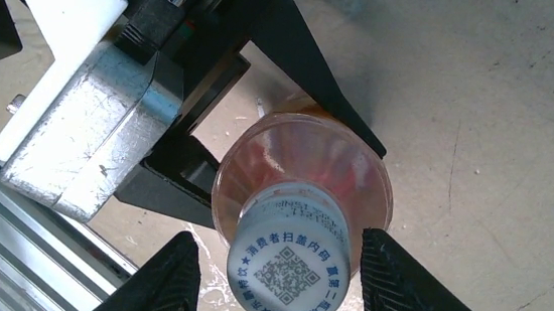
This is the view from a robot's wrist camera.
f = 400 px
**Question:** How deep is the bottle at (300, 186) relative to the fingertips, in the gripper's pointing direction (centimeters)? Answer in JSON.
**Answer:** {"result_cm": 1.4}

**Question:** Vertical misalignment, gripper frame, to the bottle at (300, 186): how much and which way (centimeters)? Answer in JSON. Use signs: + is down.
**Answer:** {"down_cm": -0.8}

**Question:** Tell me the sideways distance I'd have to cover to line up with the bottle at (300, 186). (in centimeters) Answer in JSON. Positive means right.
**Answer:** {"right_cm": 0.5}

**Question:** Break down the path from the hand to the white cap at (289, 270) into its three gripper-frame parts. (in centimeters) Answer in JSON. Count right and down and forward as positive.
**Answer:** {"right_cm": 0.2, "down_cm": 0.2, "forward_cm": -0.4}

